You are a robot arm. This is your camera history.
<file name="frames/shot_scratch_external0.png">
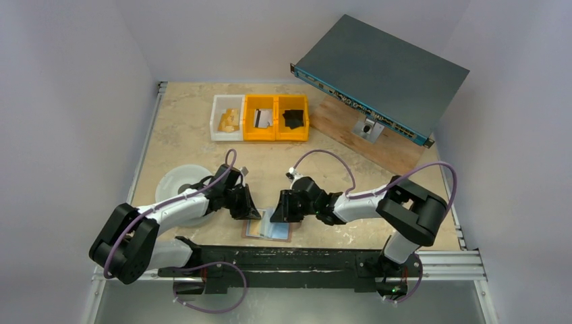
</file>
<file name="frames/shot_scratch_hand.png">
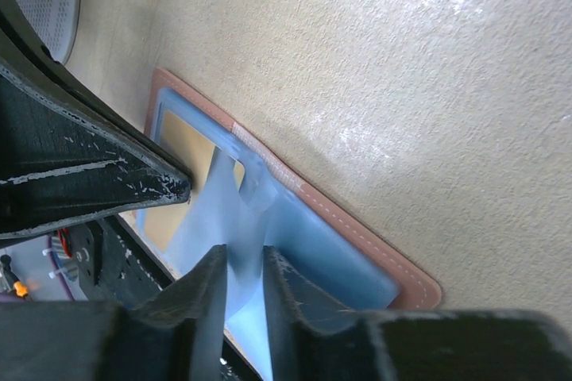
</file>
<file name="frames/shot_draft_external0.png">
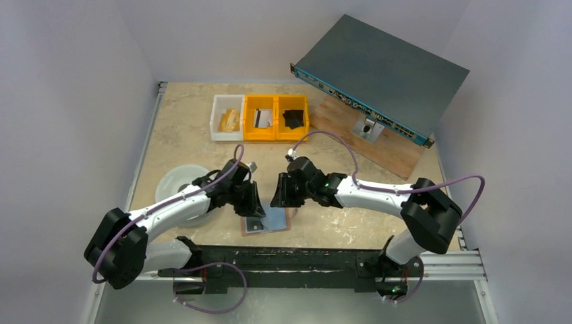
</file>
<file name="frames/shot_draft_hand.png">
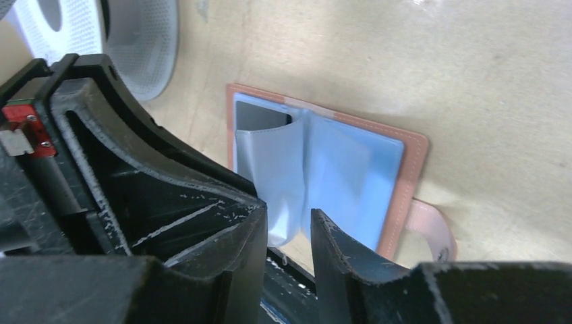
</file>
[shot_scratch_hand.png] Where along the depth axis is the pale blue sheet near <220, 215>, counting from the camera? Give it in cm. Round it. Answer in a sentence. It's roughly 17cm from the lens.
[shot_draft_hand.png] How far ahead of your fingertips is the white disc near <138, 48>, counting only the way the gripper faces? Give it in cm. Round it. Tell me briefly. Approx. 22cm.
